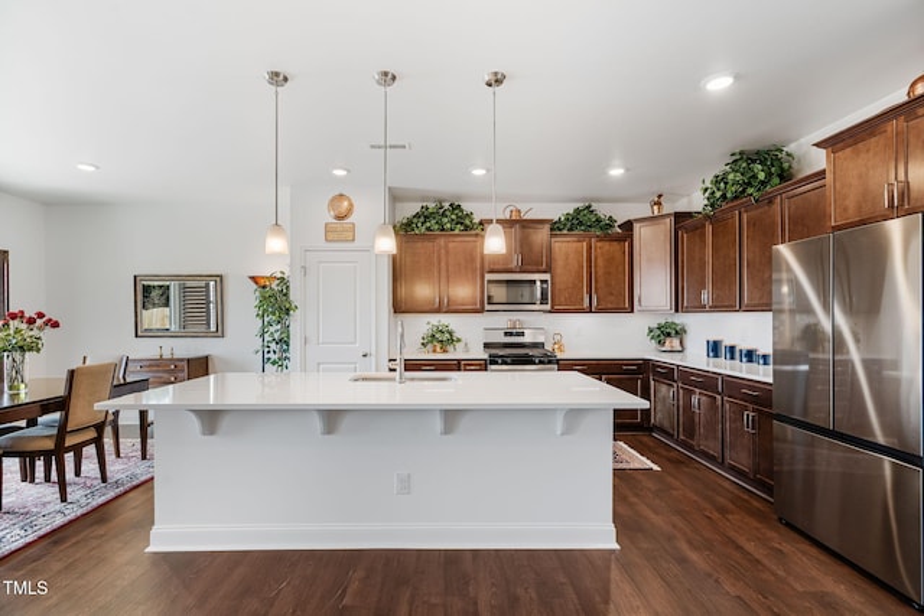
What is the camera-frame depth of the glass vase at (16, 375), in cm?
338.7
